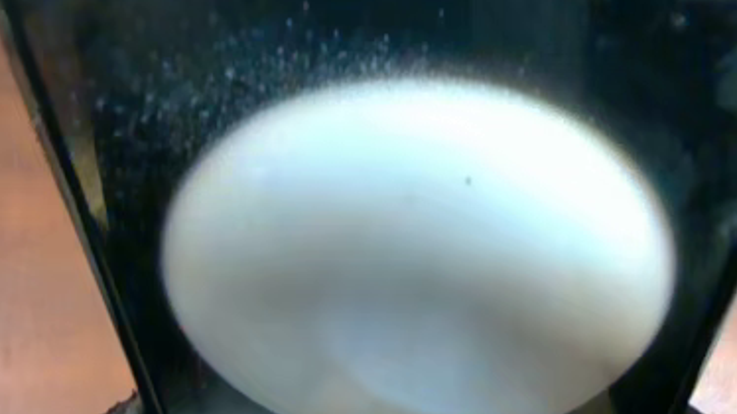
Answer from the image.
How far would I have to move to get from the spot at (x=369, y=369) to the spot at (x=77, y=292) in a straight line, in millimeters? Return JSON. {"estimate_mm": 369}
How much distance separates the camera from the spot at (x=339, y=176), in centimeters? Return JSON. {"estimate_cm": 6.9}
